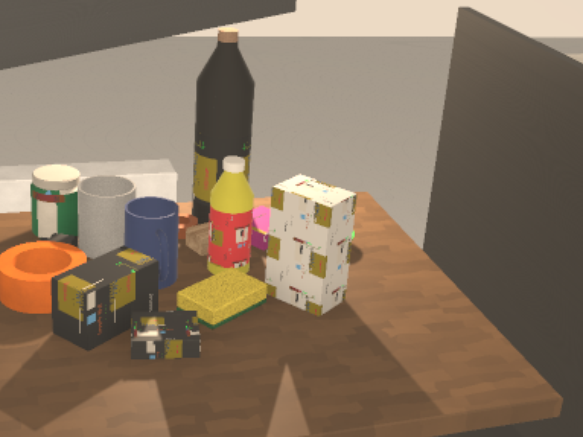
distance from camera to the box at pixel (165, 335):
1.17 m
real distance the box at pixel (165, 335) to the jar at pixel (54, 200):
0.34 m
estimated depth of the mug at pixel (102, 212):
1.36 m
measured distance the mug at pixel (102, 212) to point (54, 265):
0.10 m
